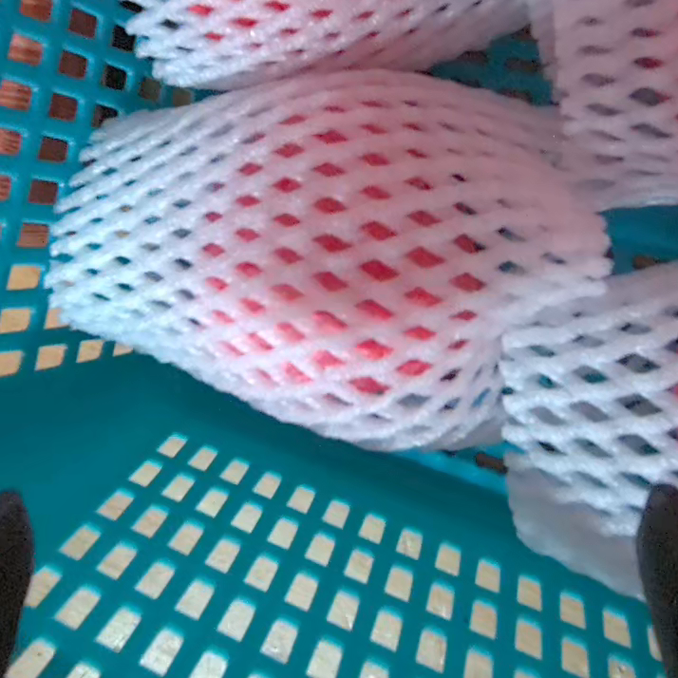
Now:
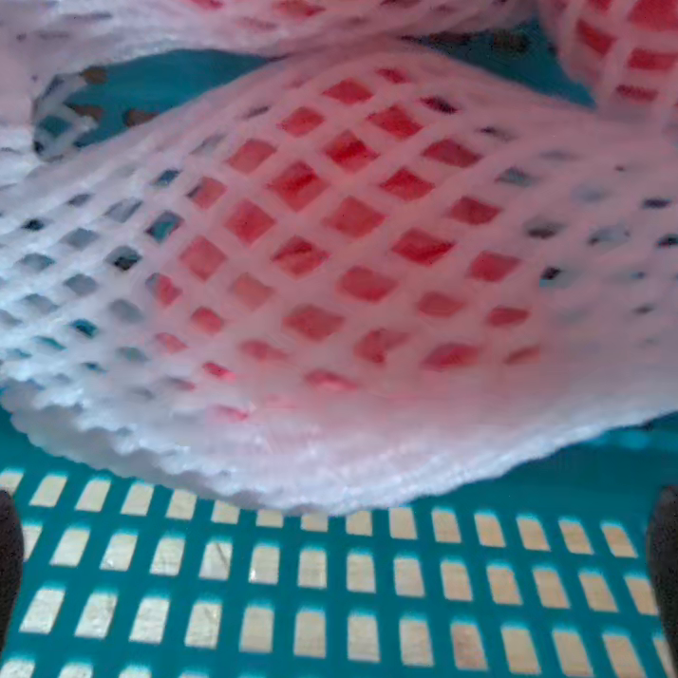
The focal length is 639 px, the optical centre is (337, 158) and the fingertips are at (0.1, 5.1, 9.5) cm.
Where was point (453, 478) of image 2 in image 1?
out of view
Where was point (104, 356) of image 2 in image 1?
[648, 476]
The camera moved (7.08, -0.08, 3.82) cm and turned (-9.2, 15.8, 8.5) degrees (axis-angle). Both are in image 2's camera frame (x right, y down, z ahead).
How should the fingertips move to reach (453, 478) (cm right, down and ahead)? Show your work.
In image 1: out of view, so can't triangulate
Depth by eye ≈ 10.6 cm
Right of the camera ≈ 1.9 cm
Down from the camera ≈ 5.0 cm
Offset = (right, down, depth) − fingertips = (1.9, 5.0, 10.6) − (0.1, 5.1, 9.5) = (1.8, -0.1, 1.1) cm
If I closed now, would that point be between the fingertips? maybe
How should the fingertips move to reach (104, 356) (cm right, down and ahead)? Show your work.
In image 1: (648, 476)
Lens distortion: small
Without the rotation = (648, 476) rotated by (9.2, -15.8, -8.5) degrees = (470, 305)
Disparity in x = 470 − 104 = 366 px
Pixels from centre = 470 − 337 = 133 px
Depth = (focal length × move right − pixels from centre × move ahead) / disparity = (639 × 7.08 − 133 × 3.82) / 366 = (4524.12 − 508.06) / 366 = 4016.06 / 366 = 11.0 cm
Right of the camera ≈ -4.0 cm
Down from the camera ≈ 3.2 cm
Offset = (right, down, depth) − fingertips = (-4.0, 3.2, 11.0) − (0.1, 5.1, 9.5) = (-4.1, -1.9, 1.5) cm
If I closed now, would that point be between the fingertips? no
